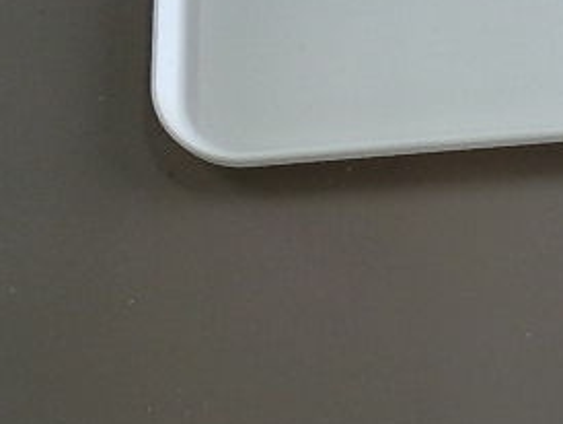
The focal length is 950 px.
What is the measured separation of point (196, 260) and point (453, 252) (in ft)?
0.30

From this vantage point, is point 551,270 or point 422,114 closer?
point 551,270

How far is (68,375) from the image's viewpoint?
330mm

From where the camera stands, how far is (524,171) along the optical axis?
1.102 feet

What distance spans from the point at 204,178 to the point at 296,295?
5.8 centimetres

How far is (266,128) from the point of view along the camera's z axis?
1.165 feet

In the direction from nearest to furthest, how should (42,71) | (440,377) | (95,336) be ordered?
(440,377)
(95,336)
(42,71)

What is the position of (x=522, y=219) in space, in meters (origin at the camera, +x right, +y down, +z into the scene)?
(0.084, 0.003, 0.329)

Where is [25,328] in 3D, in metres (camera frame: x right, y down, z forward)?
(-0.091, 0.042, 0.339)

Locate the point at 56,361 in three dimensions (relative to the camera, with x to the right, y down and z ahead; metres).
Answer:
(-0.079, 0.053, 0.333)

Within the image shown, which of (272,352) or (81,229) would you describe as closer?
(272,352)

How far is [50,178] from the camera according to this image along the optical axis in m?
0.36

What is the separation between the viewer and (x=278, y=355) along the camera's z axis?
323 millimetres

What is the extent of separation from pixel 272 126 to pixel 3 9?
12.6 cm

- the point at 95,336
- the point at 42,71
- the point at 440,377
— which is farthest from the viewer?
the point at 42,71

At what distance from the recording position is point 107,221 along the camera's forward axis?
351 millimetres

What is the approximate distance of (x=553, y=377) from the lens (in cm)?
30.6

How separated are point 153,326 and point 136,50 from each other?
4.43 inches

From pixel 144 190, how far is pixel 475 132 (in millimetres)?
122

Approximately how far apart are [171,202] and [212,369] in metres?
0.07

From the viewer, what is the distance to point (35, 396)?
329 mm

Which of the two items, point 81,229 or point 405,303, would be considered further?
point 81,229

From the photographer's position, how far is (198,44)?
37.3 cm
